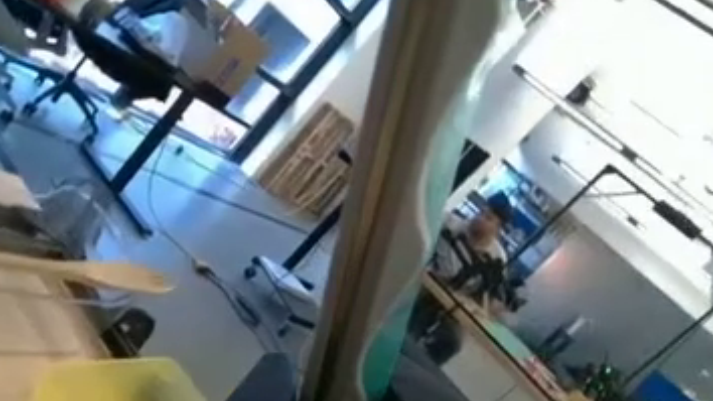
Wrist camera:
What distance separates the teal strip seen at x=462, y=83 from point x=577, y=303? In meters, please. No need to be exact. Reply in plain English.
Answer: The segment joining the teal strip seen at x=462, y=83 and point x=577, y=303 has a length of 4.6 m.
Camera distance of point x=577, y=303? In meters, please. No need to be exact. Reply in plain English.
Answer: The distance between the lens and point x=577, y=303 is 4.4 m.
Relative to the camera, is the teal strip seen at x=462, y=83 farther off than point x=526, y=51?
Answer: no
Estimate the camera's range to point x=655, y=325. In meters, please. No need to be exact. Reply in plain English.
Answer: Point x=655, y=325 sits 4.3 m from the camera.
Estimate depth: point x=224, y=198. In meters, please. No need to be exact. Reply in plain English.
Answer: Looking through the camera, point x=224, y=198 is about 4.9 m away.
How far away from the viewer does point x=206, y=244 sit? In meters, please. No need to be exact. Reply in plain English.
Answer: Point x=206, y=244 is at a depth of 3.9 m.
Would point x=399, y=81 be more than 0.027 m from the camera in this shot?
Answer: yes
Along the viewing direction, how far away is point x=127, y=31? In meters, please. No need to be exact. Reply in plain English.
Answer: In camera coordinates, point x=127, y=31 has a depth of 2.8 m.
